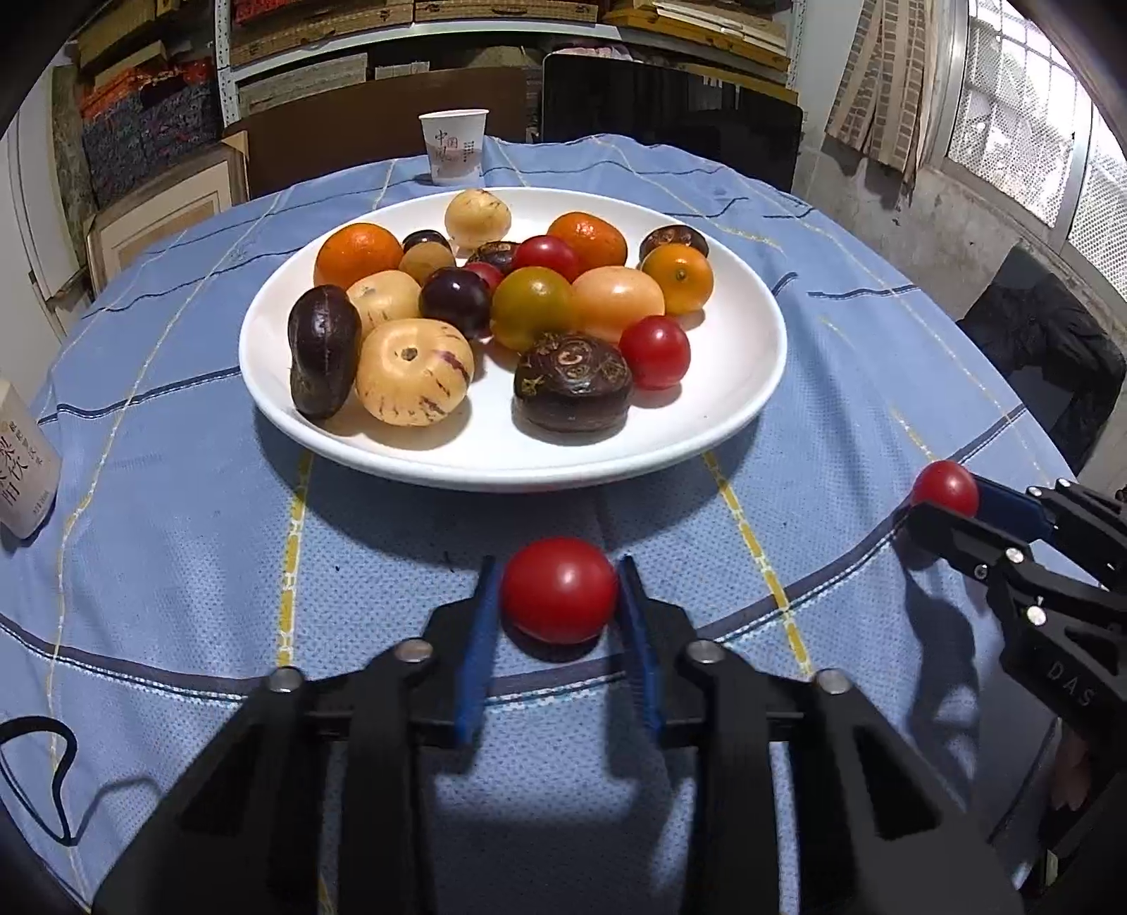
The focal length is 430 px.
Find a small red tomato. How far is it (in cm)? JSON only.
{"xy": [557, 585], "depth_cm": 10.3}
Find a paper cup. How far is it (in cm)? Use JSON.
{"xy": [451, 134], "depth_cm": 33.4}
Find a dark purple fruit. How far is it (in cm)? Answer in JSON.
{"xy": [456, 297], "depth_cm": 14.7}
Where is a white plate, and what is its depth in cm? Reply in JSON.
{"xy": [475, 449], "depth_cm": 14.7}
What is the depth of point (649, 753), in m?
0.097
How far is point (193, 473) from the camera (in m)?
0.142
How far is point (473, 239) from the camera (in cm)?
23.2
